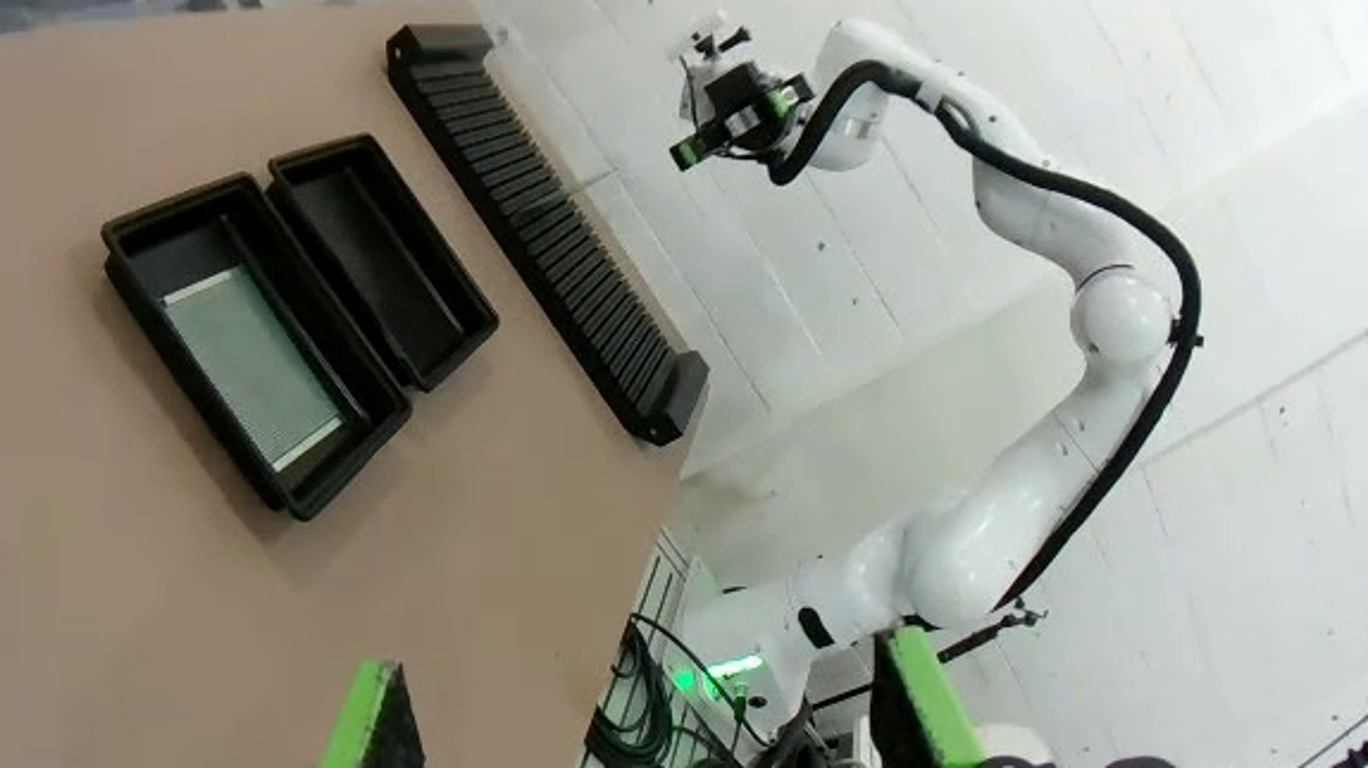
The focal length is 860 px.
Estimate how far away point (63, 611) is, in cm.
29.3
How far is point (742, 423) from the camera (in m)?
2.088
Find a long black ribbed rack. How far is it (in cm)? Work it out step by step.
Position in the image: (651, 382)
Opposite edges: (419, 29), (686, 430)
Span in pixels = sqrt((686 - 419)^2 + (430 - 29)^2) = 482 px
Real span ≈ 46.1 cm
Distance from the camera = focal length * real span / span in pixels = 860 * 46.1 / 482 = 82.3 cm
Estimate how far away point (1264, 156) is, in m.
1.531
